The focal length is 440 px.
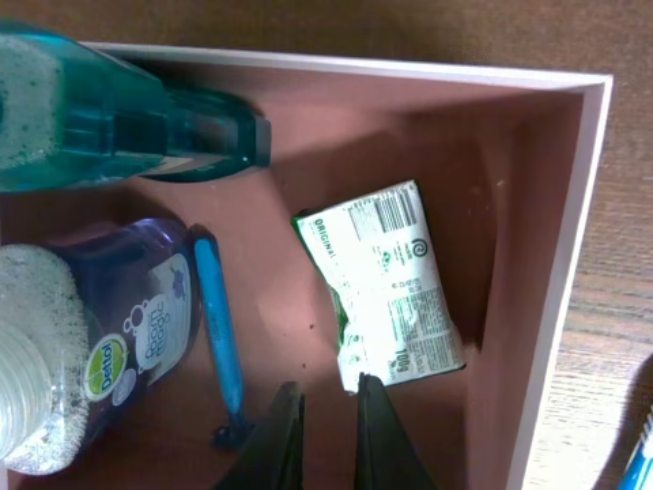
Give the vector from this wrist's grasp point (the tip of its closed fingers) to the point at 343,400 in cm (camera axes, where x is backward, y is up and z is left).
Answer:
(-13.7, -4.7, -1.2)

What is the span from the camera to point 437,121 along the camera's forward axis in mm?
203

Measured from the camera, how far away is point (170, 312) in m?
0.197

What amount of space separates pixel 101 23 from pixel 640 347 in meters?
0.310

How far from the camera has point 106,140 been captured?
100 millimetres

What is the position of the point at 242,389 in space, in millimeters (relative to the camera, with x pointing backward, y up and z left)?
(-238, -79, 46)

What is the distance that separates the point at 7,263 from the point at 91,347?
0.126 ft

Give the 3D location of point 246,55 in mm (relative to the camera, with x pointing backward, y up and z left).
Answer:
(-130, 56, 24)

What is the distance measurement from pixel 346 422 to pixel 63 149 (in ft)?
0.631

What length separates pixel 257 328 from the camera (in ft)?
0.775

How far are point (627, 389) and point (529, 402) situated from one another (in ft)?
0.380

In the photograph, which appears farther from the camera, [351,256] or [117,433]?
[117,433]

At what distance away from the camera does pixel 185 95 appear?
0.141 m

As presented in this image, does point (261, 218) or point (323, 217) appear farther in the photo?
point (261, 218)

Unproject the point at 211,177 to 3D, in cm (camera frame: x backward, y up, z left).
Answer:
(-19.1, 2.9, 5.0)

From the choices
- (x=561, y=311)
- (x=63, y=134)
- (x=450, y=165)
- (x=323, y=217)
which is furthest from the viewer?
(x=450, y=165)

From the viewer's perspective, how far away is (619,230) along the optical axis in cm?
20.0

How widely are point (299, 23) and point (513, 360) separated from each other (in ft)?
0.566

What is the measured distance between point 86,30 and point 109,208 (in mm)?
97

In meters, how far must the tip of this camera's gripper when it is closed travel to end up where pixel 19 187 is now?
0.086

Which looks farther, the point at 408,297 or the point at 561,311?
the point at 408,297

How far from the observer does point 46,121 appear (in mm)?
91

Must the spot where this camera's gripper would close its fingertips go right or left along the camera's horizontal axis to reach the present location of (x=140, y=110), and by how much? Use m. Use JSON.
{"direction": "left", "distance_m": 0.043}

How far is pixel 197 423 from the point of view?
24.8cm

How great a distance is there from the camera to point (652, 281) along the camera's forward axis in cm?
20.1

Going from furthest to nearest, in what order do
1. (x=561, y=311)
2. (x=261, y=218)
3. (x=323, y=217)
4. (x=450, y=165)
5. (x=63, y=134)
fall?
(x=261, y=218)
(x=450, y=165)
(x=323, y=217)
(x=561, y=311)
(x=63, y=134)

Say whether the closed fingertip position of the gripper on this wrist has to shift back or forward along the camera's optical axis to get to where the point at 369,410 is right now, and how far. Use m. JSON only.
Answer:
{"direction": "back", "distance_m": 0.017}
